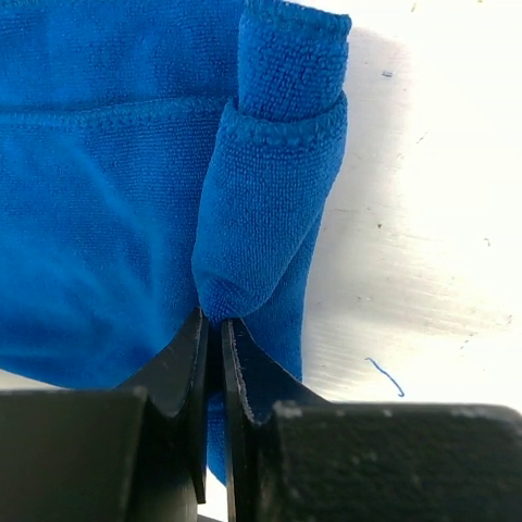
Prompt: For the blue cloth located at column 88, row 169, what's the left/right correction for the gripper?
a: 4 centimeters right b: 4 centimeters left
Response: b: 4 centimeters left

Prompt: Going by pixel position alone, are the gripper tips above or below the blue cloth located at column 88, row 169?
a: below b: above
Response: a: below

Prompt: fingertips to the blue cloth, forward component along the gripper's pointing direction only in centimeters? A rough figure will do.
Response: 4 centimeters.

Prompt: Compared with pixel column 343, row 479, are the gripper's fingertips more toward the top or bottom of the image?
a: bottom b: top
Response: b: top

